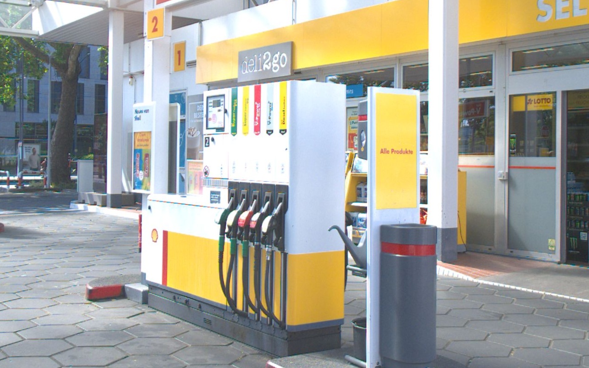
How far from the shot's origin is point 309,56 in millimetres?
13299

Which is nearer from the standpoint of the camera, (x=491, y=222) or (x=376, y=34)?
(x=491, y=222)

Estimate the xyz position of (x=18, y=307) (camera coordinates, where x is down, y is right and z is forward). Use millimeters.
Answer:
(1169, -2744, 7371)

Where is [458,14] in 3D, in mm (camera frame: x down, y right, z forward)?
(-2180, 2202, 10013)

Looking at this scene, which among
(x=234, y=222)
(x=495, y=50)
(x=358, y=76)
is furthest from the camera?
(x=358, y=76)

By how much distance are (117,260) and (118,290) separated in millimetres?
2831

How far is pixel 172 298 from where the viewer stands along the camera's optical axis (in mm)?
6767

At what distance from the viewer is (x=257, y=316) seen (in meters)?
5.96

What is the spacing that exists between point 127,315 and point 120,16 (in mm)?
12998

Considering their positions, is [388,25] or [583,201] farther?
[388,25]

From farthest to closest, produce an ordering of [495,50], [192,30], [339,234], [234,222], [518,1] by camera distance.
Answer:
[192,30], [495,50], [518,1], [234,222], [339,234]

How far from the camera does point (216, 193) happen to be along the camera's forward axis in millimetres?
6181

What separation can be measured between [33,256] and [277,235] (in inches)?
251

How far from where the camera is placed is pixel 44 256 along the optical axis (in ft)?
35.1

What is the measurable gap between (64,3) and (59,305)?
40.2 ft

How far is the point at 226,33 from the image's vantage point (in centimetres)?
1572

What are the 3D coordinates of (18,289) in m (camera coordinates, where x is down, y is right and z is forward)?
(1.14, -3.12, 8.36)

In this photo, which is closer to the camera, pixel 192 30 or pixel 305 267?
pixel 305 267

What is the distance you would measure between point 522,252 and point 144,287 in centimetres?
530

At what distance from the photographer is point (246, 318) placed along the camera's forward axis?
602 centimetres

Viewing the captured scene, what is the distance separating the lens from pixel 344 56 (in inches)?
493

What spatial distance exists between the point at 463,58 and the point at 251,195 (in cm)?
621

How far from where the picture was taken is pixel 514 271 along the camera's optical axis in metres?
9.60
